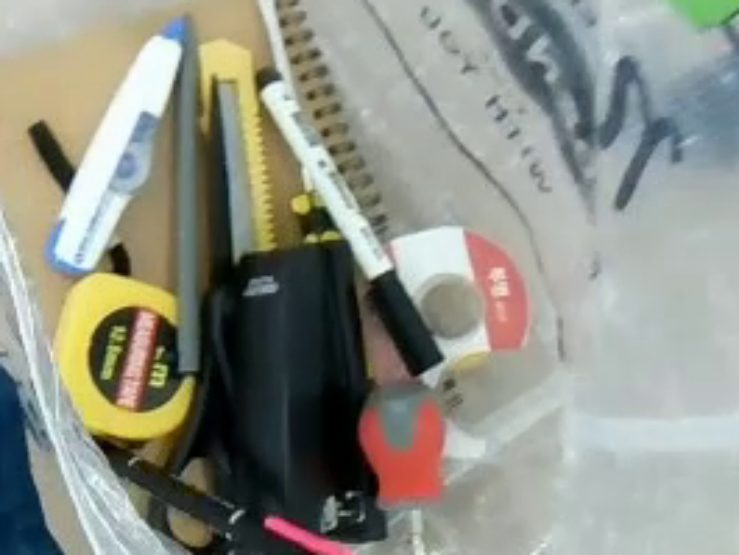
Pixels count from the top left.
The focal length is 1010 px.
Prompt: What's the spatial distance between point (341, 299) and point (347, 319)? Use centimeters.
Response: About 0.7 cm

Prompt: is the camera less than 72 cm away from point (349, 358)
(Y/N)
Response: Y

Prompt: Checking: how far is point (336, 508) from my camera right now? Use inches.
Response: About 13.8 in

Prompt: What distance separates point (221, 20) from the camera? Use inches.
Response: About 15.3 in

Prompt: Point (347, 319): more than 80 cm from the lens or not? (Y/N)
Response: N

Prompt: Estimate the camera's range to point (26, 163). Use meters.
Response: About 0.375 m

